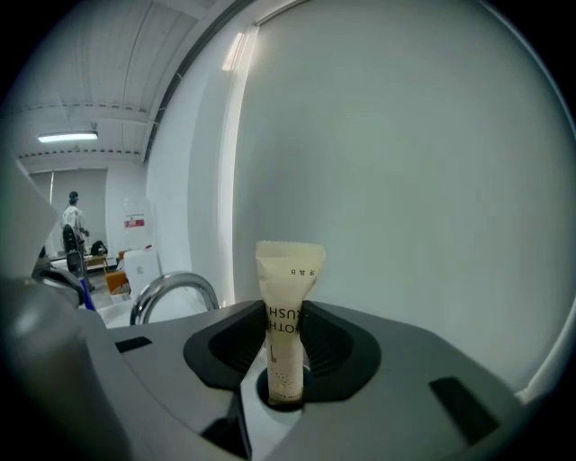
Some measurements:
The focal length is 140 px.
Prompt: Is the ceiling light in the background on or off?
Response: It's on

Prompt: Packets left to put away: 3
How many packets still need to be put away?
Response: There are 3 packets left to put away.

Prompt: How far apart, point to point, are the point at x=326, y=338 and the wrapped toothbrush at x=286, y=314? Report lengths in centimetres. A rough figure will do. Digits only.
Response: 4

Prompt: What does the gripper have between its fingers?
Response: It is holding a pale, frosted packet with dark lettering on it.

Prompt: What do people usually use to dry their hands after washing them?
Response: A towel

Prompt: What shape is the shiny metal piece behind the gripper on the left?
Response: A curved arch

